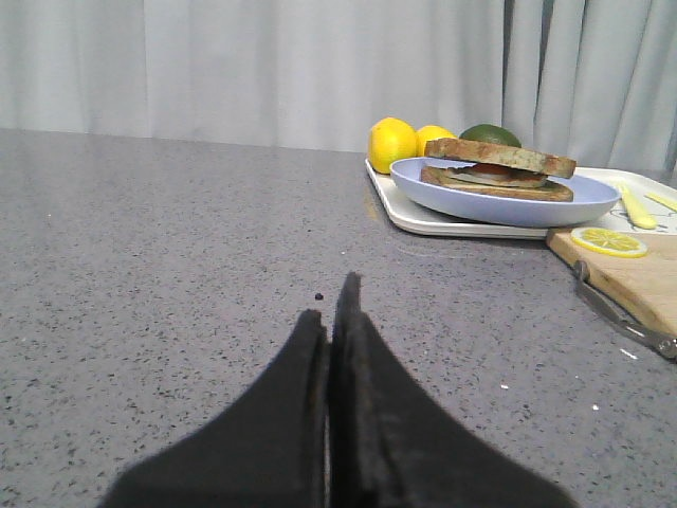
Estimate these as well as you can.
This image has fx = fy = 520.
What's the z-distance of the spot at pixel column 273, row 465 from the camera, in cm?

About 6.0 cm

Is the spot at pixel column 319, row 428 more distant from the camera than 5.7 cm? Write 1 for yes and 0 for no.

1

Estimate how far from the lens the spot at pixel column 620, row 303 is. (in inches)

About 14.2 in

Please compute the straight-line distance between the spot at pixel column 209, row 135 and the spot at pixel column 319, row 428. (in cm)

About 73.4 cm

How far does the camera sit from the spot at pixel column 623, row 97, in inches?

About 31.3 in

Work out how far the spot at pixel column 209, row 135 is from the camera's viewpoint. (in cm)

About 77.2 cm

